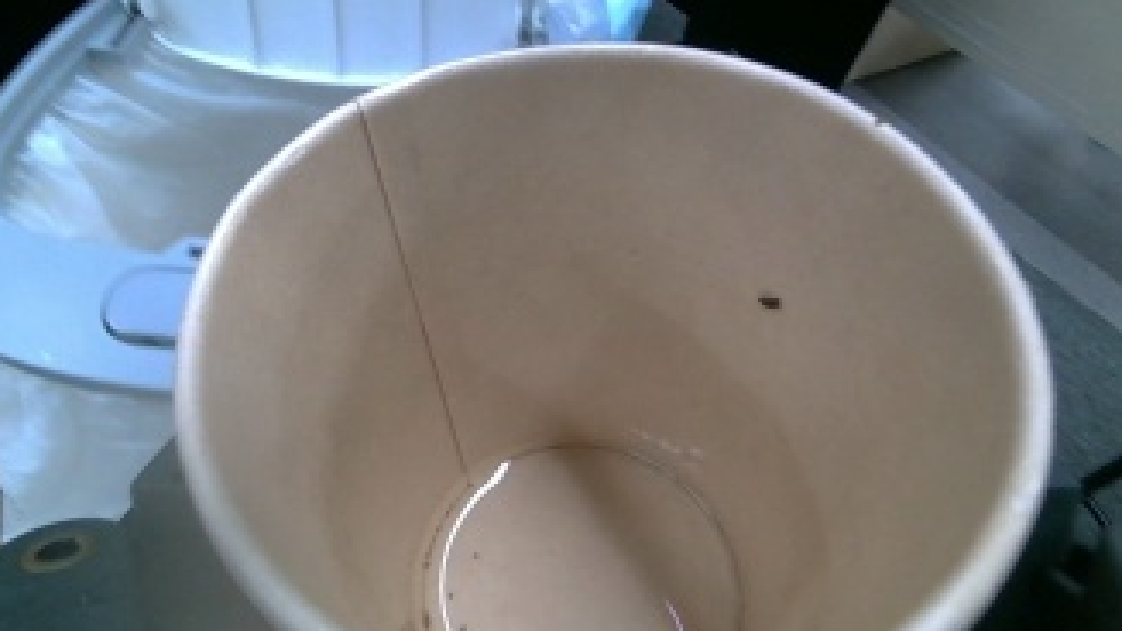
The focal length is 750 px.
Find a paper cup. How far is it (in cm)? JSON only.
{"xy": [615, 392], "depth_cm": 15.6}
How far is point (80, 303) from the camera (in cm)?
18.3
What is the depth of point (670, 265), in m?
0.118
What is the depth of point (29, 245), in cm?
19.1
